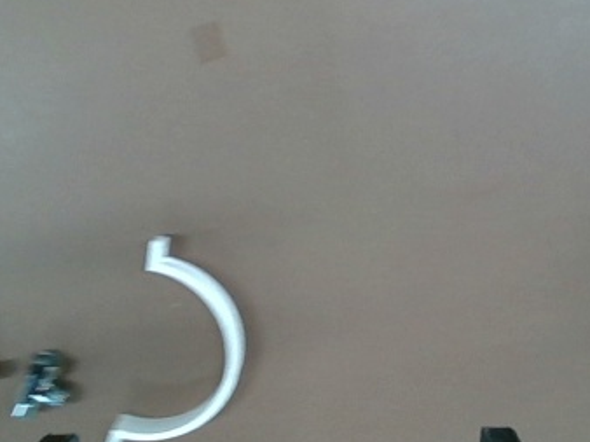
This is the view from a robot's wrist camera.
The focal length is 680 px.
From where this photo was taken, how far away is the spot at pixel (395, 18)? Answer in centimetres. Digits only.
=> 53.5
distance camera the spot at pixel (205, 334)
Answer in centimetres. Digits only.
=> 59.8
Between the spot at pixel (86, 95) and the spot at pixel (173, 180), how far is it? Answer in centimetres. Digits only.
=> 10.0
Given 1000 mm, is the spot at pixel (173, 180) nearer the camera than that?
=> Yes.
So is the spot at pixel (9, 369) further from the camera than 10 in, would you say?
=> Yes.
